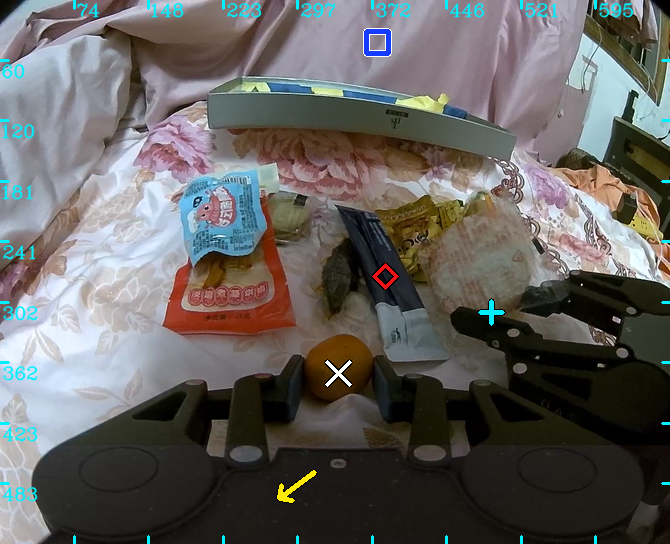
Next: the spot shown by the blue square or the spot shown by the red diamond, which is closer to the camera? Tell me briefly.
Should be the spot shown by the red diamond.

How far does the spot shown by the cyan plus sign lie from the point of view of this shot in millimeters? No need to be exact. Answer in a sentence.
It's about 171 mm away.

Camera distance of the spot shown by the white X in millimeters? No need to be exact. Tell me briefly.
Estimated at 133 mm.

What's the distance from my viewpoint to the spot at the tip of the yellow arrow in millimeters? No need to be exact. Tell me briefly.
Around 47 mm.

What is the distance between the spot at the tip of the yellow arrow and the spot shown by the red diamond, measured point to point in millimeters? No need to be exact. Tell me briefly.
roughly 175 mm

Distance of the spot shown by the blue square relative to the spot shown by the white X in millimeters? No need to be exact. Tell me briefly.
Just about 634 mm.

